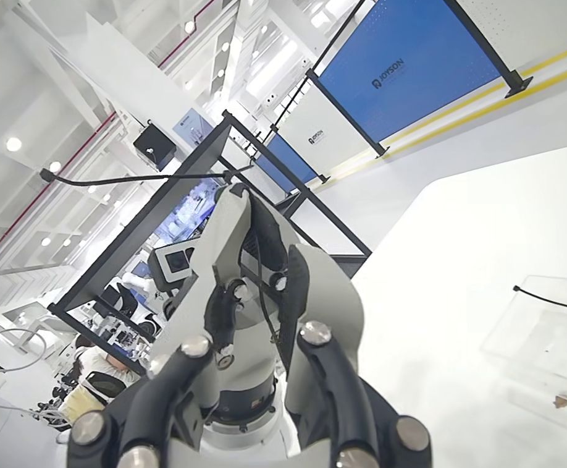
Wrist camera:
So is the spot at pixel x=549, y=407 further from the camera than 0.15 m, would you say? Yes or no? Yes
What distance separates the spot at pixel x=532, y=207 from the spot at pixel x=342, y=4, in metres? Roughly 4.79 m
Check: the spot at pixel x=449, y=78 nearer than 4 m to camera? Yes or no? Yes
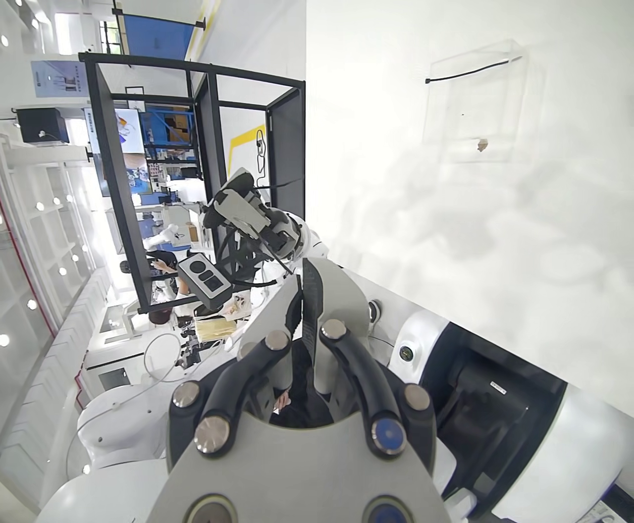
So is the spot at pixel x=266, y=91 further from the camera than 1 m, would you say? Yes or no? Yes
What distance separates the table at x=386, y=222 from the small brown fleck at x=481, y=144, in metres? Roughly 0.19 m
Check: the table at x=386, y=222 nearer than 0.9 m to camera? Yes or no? Yes
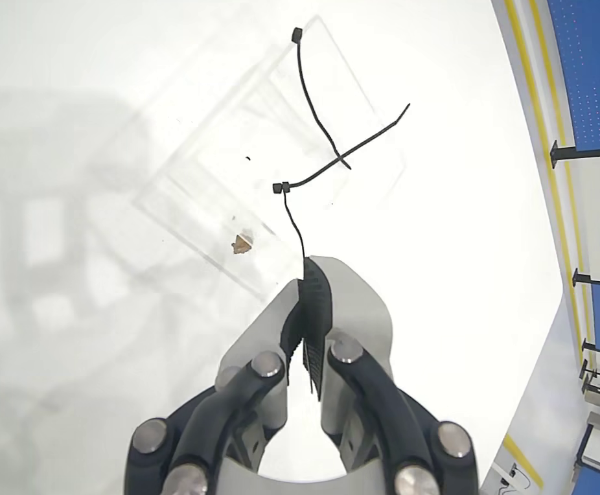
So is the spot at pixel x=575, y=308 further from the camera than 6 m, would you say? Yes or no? No
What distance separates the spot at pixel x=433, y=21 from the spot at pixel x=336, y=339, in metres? Roughly 0.31 m
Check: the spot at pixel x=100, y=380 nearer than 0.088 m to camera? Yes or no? No
